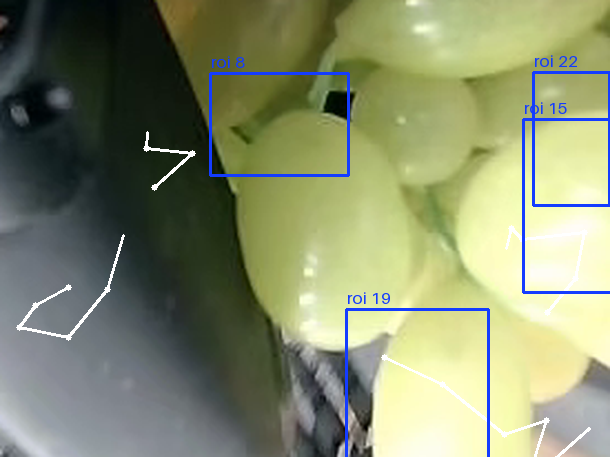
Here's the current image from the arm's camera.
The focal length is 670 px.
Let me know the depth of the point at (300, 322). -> 9.2 centimeters
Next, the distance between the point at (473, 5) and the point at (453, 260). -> 4.1 centimeters
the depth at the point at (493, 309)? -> 10.6 centimeters
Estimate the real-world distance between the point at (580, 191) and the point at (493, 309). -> 2.7 centimeters
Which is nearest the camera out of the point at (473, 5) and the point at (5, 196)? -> the point at (5, 196)
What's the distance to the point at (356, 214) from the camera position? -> 8.9 centimeters
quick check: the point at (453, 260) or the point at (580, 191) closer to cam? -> the point at (580, 191)
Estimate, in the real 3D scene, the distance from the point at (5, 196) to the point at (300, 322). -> 4.6 centimeters
